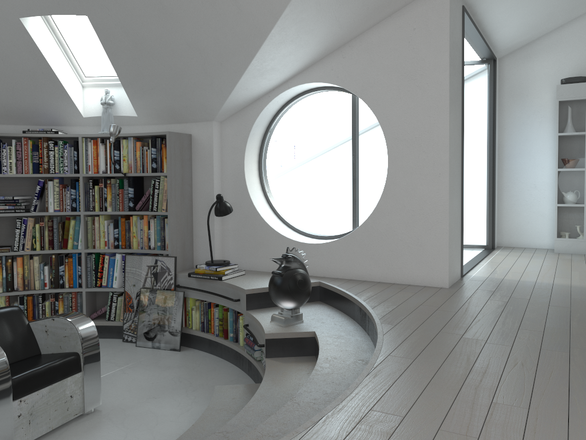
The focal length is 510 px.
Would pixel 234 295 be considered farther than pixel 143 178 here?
No

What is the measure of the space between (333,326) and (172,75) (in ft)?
8.52

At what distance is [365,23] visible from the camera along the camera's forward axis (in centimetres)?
420

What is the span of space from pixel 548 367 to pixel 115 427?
2.57 m

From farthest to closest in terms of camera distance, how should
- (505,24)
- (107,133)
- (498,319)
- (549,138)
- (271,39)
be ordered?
(549,138), (505,24), (107,133), (271,39), (498,319)

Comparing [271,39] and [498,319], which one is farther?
[271,39]

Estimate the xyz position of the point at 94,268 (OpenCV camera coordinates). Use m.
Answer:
(-2.01, 0.65, 5.14)

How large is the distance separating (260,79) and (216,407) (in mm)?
2721

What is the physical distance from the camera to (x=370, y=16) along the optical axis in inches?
162

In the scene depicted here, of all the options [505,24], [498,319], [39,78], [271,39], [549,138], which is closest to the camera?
[498,319]

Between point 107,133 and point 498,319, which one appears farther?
point 107,133

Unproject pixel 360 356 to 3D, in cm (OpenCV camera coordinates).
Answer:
(40, 90, 300)

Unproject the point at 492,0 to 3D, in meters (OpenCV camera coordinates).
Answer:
(1.86, -1.90, 4.73)

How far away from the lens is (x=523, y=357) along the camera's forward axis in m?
2.47

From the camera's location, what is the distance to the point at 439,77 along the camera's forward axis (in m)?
4.07

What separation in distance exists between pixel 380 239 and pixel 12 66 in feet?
11.9

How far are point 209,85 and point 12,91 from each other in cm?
195

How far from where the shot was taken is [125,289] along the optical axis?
501 centimetres

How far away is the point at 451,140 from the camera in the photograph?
13.6 feet

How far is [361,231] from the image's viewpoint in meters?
4.44

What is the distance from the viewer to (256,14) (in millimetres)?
3636

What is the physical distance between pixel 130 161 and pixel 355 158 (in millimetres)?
17801

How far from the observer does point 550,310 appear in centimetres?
337
